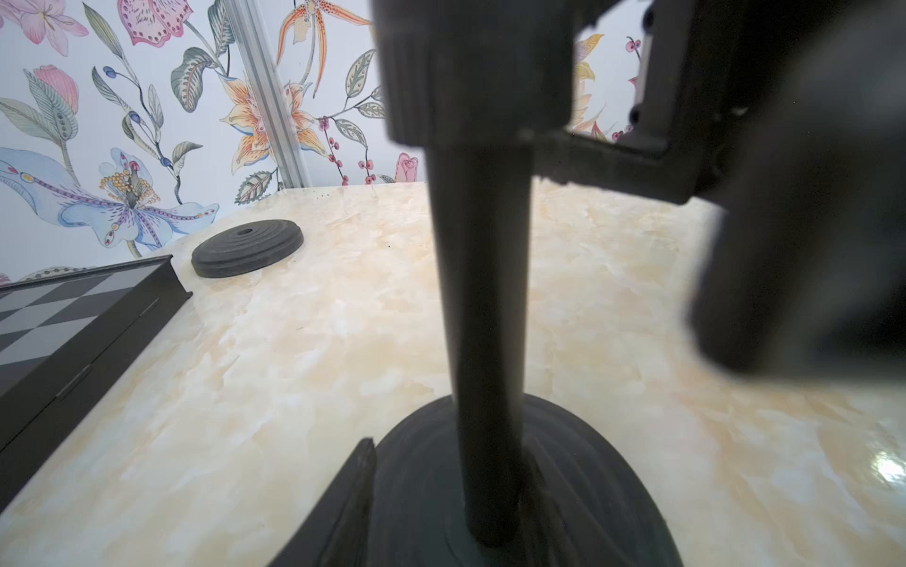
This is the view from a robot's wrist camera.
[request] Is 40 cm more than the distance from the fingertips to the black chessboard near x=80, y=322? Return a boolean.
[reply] True
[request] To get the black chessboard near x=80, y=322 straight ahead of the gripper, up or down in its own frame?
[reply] Down
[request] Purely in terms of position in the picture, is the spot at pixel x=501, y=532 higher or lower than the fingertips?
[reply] Lower
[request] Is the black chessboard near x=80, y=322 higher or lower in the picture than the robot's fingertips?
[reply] Higher
